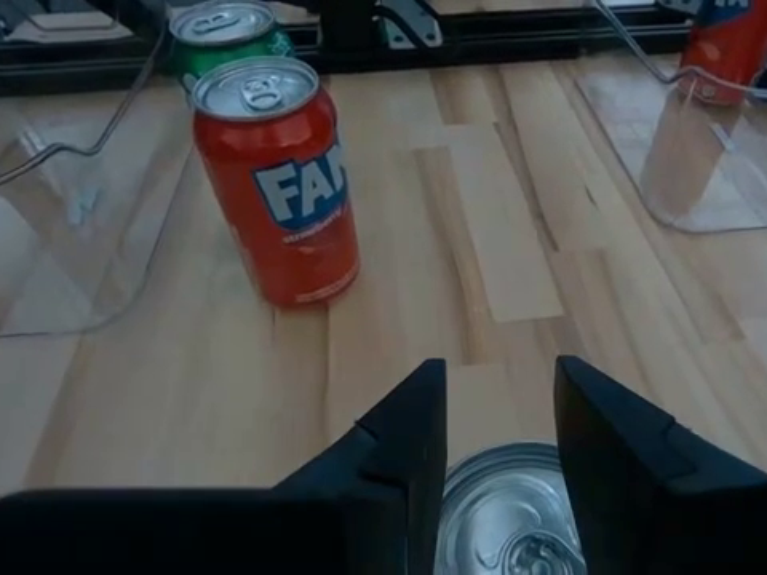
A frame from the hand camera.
Question: If I pad the canvas so the green can at x=222, y=31 ends up centred, which side needs no padding, left or right?
1. left
2. right
Answer: 2

Question: Measuring x from the photo's centre, increasing to the left, is the green can at x=222, y=31's horizontal error negative or positive?
1. negative
2. positive
Answer: 2

